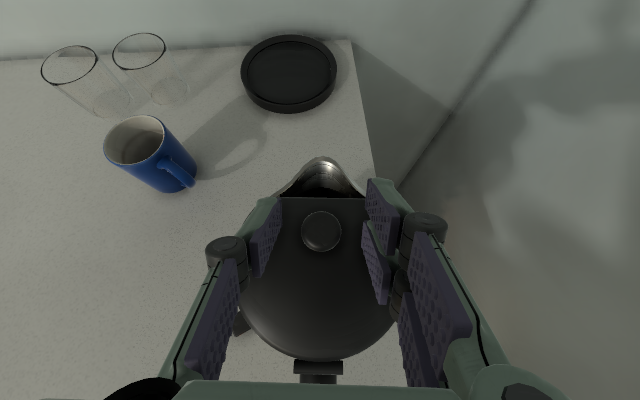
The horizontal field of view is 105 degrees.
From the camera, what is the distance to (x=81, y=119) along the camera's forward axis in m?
0.450

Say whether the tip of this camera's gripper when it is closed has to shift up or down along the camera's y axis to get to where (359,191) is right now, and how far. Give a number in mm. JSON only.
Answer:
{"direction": "up", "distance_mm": 21}

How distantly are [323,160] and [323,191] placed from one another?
0.036 m

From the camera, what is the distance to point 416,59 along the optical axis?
587 millimetres

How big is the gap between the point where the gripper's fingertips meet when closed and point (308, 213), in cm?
4.1

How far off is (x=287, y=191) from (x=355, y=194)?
0.054 m

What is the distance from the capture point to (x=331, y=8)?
1.529ft

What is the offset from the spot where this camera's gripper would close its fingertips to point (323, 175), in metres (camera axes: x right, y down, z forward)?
(0.002, -0.035, 0.076)

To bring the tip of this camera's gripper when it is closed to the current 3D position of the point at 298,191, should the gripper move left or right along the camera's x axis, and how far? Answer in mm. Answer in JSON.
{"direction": "left", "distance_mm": 19}

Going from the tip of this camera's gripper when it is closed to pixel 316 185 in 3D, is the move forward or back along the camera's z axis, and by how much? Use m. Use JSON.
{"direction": "forward", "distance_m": 0.083}

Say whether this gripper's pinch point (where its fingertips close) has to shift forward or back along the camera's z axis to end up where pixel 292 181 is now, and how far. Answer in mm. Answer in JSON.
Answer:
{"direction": "forward", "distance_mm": 59}

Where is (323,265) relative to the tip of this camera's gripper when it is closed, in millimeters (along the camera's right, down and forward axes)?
(1, 26, 25)

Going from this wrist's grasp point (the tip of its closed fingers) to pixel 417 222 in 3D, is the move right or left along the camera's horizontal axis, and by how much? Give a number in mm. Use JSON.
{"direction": "right", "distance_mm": 33}

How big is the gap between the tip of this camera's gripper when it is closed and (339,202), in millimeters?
48

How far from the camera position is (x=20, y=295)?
34.3cm

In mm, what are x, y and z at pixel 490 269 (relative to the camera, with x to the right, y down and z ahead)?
(454, 185, 661)

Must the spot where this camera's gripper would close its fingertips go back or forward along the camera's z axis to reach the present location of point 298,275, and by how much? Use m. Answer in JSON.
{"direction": "forward", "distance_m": 0.023}

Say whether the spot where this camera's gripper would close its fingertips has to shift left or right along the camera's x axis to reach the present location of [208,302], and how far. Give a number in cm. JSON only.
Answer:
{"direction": "left", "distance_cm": 3.3}

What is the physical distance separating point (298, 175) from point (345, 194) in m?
0.046

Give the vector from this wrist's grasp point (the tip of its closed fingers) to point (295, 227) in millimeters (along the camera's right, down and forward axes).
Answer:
(-18, 4, 34)
